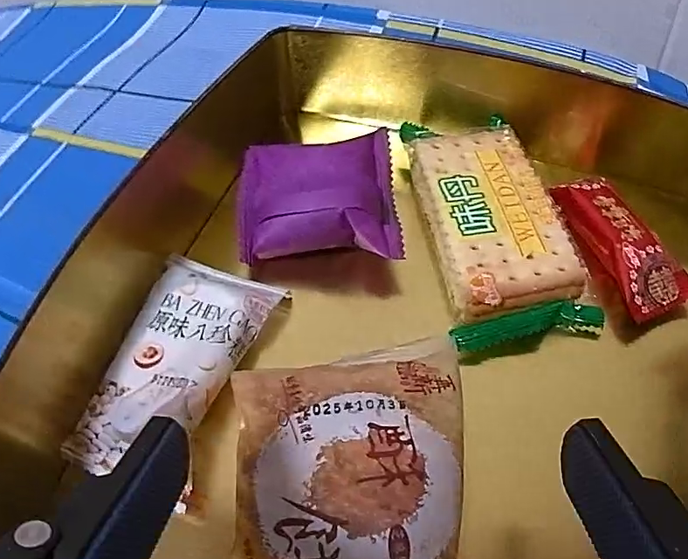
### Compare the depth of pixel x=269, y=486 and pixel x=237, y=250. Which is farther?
pixel x=237, y=250

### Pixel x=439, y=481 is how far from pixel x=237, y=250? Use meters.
0.126m

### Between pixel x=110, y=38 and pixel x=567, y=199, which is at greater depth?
pixel x=110, y=38

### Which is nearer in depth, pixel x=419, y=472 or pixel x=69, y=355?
pixel x=419, y=472

